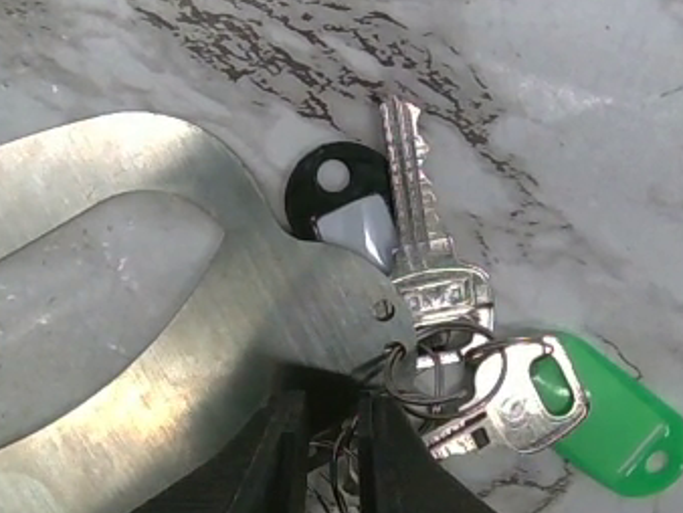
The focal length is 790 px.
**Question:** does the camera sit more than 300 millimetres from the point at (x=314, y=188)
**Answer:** Nope.

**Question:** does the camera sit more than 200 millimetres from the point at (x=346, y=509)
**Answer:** Nope.

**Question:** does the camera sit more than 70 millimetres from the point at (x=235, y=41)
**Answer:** Yep.

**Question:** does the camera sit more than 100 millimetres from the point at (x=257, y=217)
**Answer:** Yep.

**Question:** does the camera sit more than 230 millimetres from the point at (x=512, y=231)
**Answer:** Nope.

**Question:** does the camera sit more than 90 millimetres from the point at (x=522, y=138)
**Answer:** Yep.

